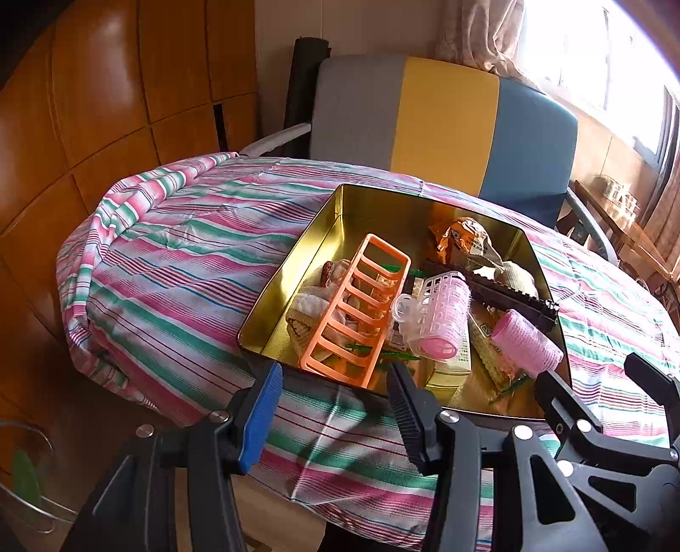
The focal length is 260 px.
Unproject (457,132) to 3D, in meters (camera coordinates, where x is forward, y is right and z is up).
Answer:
(0.756, 0.461, 0.614)

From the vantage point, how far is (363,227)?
1.188 feet

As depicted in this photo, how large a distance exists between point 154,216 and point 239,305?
354mm

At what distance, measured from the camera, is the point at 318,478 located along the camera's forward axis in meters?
0.158

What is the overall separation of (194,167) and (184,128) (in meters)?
0.641

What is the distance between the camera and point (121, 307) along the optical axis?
0.261 metres

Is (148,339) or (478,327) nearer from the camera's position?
(478,327)

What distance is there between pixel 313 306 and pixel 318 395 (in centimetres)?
7.2

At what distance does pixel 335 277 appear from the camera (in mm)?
224

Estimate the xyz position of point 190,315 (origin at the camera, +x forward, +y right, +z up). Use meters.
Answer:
(0.254, -0.156, -0.020)

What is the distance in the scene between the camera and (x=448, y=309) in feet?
0.567

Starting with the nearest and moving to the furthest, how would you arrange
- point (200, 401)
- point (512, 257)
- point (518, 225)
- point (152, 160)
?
1. point (200, 401)
2. point (512, 257)
3. point (518, 225)
4. point (152, 160)

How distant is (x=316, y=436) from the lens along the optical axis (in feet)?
0.585

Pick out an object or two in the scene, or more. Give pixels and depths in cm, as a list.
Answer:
- orange plastic rack (357, 306): 22.0 cm
- orange snack packet (467, 242): 24.8 cm
- gold tin (289, 271): 24.5 cm
- black toothed rail (510, 292): 19.9 cm

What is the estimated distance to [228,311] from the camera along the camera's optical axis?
25.9 centimetres

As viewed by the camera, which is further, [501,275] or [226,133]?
[226,133]

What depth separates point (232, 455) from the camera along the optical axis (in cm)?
6.1

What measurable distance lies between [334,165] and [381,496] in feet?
1.906
